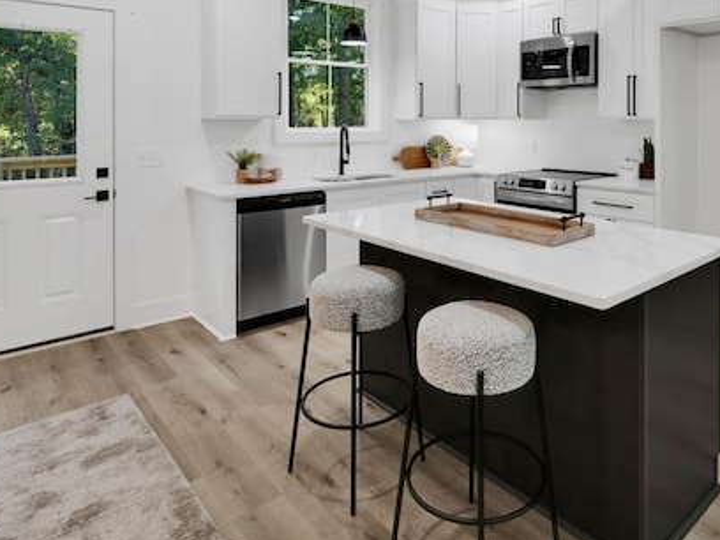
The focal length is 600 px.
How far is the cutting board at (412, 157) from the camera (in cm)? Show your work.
Edges: (393, 158), (428, 156)
True size ≈ 32.4 cm
Size in pixels = √((428 − 393)² + (158 − 156)²) = 35 px
Distance from the camera = focal length × true size ÷ size in pixels = 600 × 32.4 ÷ 35 = 555.4 cm
